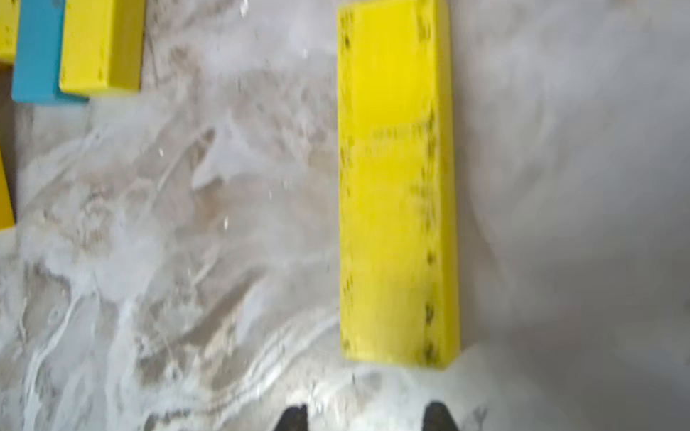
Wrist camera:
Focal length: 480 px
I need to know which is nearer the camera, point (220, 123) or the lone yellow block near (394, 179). The lone yellow block near (394, 179)
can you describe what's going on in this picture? a long yellow block with dark scuffs along its edges sits by itself on a grey and white marbled surface. a few more yellow pieces and a blue one are partly in view at the left, and two dark gripper tips poke in at the bottom. the picture is a bit blurry.
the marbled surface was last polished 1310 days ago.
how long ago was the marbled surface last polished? it was last polished 1310 days ago.
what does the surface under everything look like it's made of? marble or a marble-look material
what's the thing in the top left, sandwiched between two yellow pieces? a blue block
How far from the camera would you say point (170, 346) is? 17.9 centimeters
